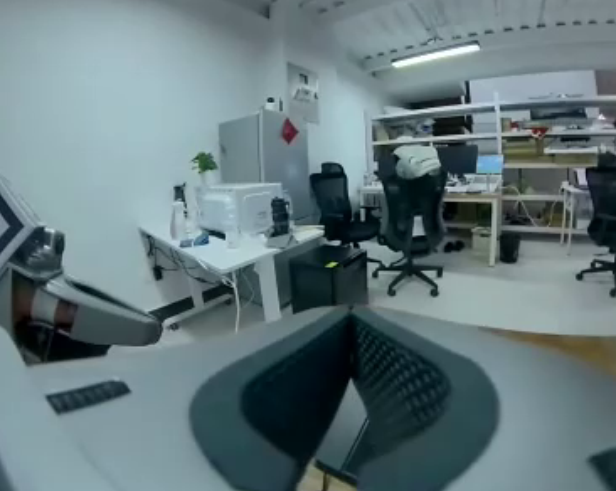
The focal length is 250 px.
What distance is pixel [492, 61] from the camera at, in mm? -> 2333 millimeters
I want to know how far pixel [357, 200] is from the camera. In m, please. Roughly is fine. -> 3.51 meters
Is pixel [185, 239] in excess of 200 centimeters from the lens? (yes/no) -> no
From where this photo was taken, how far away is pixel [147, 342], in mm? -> 204 millimeters
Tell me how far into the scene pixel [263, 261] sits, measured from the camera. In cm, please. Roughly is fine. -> 114 centimeters
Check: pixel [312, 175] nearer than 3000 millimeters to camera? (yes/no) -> yes
